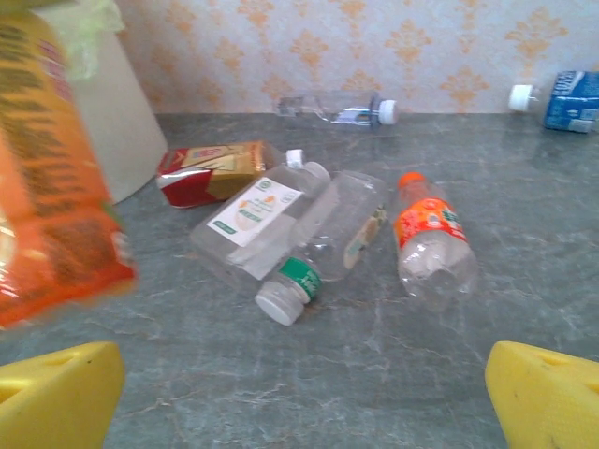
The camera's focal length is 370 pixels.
A sideways reach starts at the orange-labelled bottle at 432,224 and ends at the white-labelled bottle at 257,220. Which image direction is that, left or right?
(A) right
(B) left
Answer: (B)
Pulling a string tight with the orange-labelled bottle at 432,224 as the anchor and the white-labelled bottle at 257,220 as the far end, which way does it stretch in the image, right or left?
(A) right
(B) left
Answer: (B)
